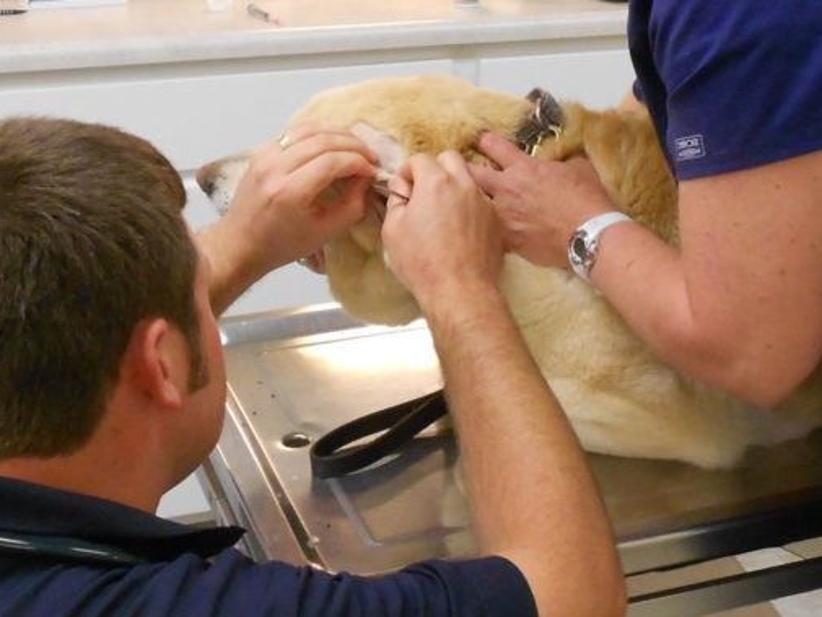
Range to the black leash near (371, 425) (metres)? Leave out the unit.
1.73
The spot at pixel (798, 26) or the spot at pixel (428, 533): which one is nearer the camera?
spot at pixel (798, 26)
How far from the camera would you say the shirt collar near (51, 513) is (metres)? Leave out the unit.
1.33
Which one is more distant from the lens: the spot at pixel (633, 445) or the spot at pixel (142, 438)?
spot at pixel (633, 445)
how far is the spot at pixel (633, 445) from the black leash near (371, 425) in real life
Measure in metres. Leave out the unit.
0.21
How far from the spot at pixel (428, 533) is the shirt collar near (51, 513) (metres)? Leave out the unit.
0.35
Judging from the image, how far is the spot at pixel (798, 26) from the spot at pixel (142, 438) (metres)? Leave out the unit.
0.49
